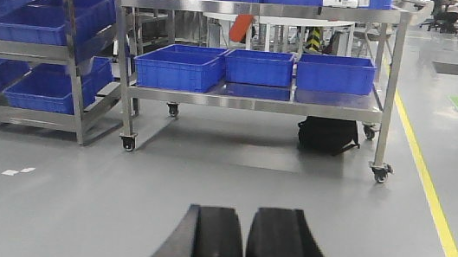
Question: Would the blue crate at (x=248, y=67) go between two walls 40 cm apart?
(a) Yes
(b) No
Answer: a

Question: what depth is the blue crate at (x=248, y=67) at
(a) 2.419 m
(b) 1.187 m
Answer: a

